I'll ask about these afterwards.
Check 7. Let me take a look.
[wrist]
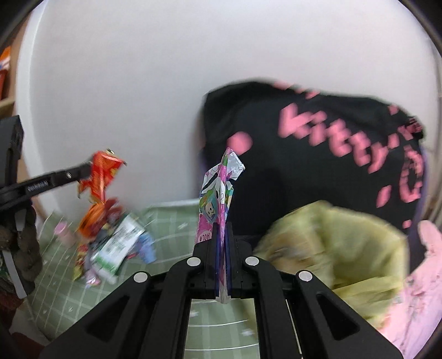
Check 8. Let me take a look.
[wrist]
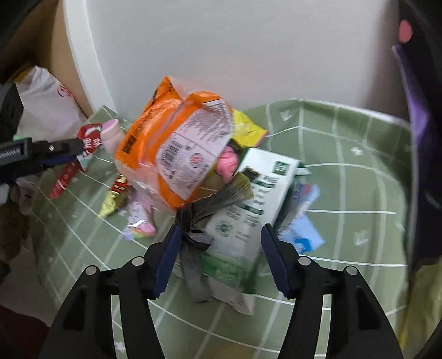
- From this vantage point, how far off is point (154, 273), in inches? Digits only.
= 2.6
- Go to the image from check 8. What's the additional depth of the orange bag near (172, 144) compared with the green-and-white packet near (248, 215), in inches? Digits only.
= 1.5
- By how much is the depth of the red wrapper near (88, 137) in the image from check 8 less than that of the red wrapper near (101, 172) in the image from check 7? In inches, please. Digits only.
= 1.6
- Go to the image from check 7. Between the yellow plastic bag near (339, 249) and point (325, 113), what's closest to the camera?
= yellow plastic bag near (339, 249)
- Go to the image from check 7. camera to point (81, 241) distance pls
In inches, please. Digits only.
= 12.0
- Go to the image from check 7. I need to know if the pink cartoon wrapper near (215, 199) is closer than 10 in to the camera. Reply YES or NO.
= YES
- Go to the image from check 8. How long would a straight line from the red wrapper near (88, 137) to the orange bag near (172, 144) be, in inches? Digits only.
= 4.1
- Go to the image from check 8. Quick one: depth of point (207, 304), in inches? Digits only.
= 5.1
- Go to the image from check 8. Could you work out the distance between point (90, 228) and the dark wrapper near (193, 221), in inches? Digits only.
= 7.1
